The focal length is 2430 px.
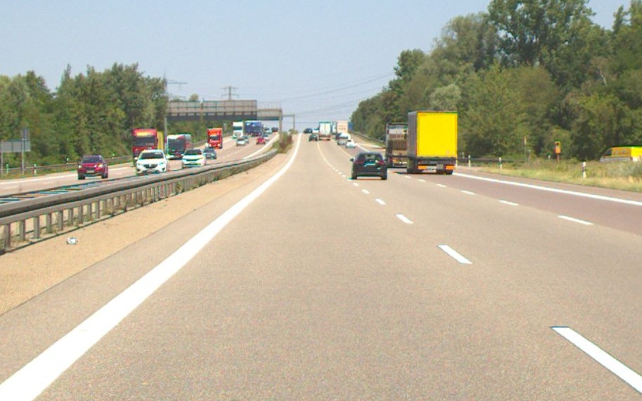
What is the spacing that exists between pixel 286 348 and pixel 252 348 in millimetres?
267

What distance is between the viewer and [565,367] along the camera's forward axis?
17.4 metres

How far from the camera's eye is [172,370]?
16940mm

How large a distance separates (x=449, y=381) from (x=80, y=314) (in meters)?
6.69

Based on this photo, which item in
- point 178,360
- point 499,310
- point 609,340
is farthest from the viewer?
point 499,310

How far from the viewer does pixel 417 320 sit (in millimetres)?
21715

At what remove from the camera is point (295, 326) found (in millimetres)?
21056

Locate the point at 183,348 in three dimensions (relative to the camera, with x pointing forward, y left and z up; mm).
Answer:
(18613, 1054, -1129)

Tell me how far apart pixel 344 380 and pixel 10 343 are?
3744mm

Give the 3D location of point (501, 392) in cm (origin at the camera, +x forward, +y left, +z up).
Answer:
(1544, -114, -121)

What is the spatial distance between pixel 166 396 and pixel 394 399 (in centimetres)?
142

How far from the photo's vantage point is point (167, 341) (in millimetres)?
19442

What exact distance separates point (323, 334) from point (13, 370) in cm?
398

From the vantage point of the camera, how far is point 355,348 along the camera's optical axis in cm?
1881

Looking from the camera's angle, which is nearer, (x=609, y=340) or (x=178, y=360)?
(x=178, y=360)

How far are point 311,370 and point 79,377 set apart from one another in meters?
1.62

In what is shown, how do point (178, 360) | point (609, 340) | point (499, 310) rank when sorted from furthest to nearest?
1. point (499, 310)
2. point (609, 340)
3. point (178, 360)

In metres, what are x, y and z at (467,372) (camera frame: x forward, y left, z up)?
(16.91, -1.02, -1.19)

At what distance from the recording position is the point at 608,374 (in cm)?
1698

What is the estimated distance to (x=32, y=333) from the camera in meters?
20.1

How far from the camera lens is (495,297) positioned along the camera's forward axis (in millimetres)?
25540

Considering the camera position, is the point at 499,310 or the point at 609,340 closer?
the point at 609,340
